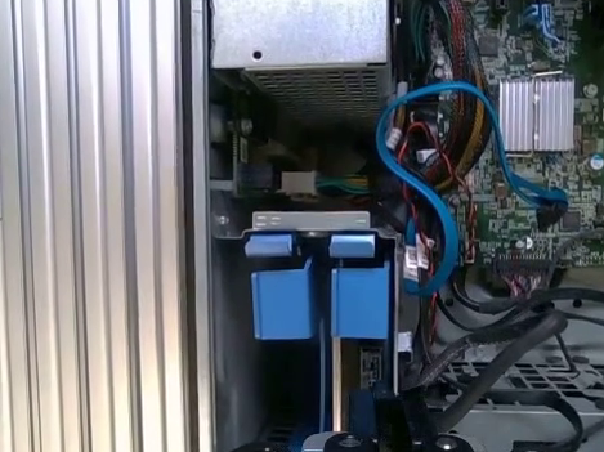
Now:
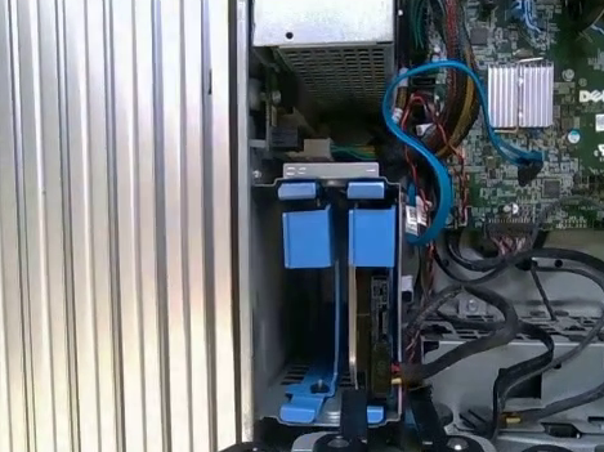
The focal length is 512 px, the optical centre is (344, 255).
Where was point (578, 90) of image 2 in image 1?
[602, 108]
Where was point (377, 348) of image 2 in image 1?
hidden
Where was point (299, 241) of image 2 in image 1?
[271, 307]
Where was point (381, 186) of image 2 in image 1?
[371, 241]
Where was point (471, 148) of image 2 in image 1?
[480, 174]
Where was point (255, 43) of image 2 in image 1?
[215, 64]
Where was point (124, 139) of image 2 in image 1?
[89, 161]
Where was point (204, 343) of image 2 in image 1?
[179, 389]
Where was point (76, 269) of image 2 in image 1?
[37, 306]
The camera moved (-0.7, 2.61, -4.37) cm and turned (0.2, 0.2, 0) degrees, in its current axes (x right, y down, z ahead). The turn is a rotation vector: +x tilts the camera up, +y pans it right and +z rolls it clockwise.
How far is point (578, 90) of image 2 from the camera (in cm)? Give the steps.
In image 1: (602, 108)
Lens distortion: small
Without the rotation = (602, 108) rotated by (-0.2, -0.2, 0) degrees = (600, 110)
Parallax in x = 600 - 578 = 22 px
Pixels from centre = 600 - 344 = 256 px
Depth = (focal length × move right - pixels from centre × move ahead) / parallax = (512 × (-0.7) - 256 × (-4.37)) / 22 = (-358.4 - (-1118.72)) / 22 = 760.32 / 22 = 34.6 cm
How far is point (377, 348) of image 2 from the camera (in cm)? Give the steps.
In image 1: hidden, so can't triangulate
Depth by eye ≈ 23.8 cm
